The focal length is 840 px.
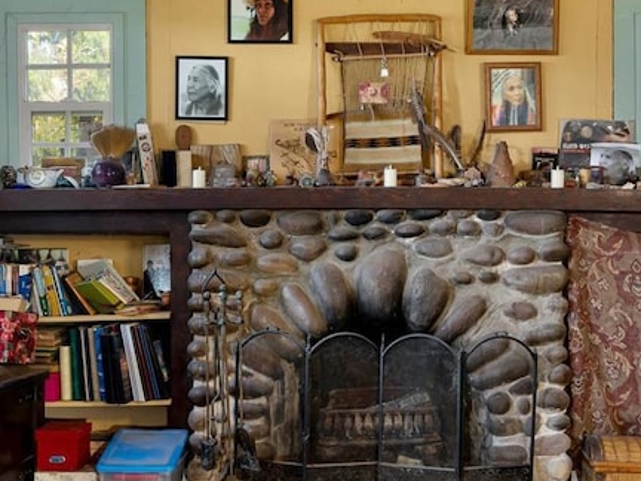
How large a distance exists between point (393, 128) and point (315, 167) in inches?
16.1

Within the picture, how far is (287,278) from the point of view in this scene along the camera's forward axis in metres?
3.73

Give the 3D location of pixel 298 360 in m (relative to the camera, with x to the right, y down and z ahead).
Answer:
(-0.09, 0.53, 3.71)

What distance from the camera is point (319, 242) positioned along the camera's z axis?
3695 mm

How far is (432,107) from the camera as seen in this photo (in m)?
3.92

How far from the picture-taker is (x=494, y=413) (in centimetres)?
360

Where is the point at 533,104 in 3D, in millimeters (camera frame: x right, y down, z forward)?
(1001, -639, 3926)

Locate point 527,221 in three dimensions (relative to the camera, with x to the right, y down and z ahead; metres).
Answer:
(0.89, -0.08, 3.60)

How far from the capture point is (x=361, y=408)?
12.1 ft

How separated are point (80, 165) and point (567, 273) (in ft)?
7.45

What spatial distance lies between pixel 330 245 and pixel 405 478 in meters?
1.05

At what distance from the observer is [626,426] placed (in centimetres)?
359

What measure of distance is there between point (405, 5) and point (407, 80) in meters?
0.36

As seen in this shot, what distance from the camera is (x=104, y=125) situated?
13.3ft

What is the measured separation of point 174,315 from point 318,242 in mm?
719

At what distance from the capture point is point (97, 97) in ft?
13.4

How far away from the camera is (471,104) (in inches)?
156

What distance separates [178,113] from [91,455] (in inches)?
63.3
